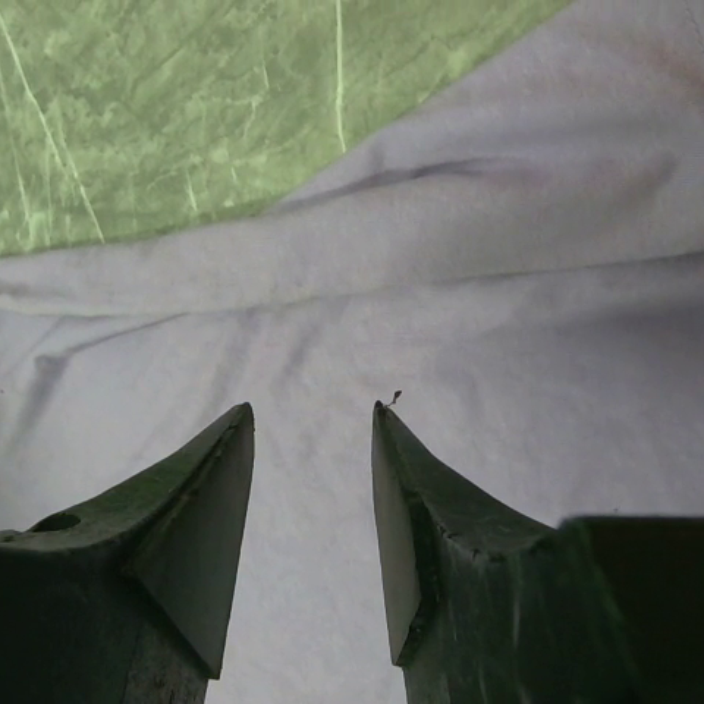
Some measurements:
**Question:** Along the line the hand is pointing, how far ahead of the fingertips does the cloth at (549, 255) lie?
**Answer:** Approximately 1.9 inches.

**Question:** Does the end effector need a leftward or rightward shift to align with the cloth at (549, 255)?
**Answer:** Right, that's it.

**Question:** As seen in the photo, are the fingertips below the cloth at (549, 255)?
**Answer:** Yes.

